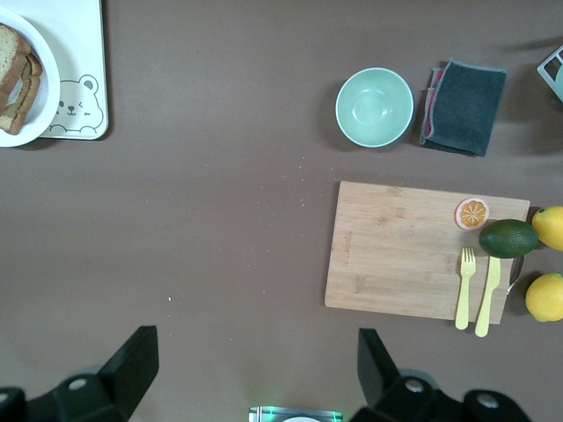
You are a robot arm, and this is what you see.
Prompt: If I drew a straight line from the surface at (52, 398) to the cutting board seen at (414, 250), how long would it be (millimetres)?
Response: approximately 597 mm

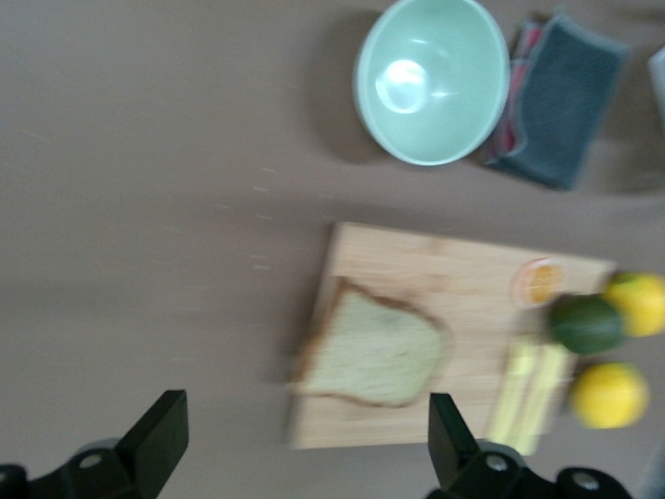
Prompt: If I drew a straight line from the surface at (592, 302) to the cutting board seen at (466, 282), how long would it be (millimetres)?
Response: approximately 136 mm

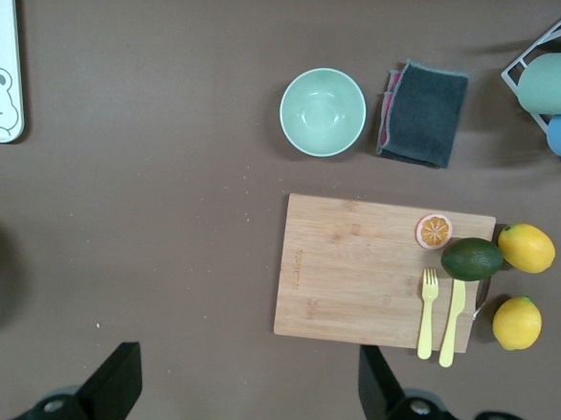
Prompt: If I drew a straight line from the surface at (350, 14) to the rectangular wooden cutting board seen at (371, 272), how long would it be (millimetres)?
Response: approximately 395 mm

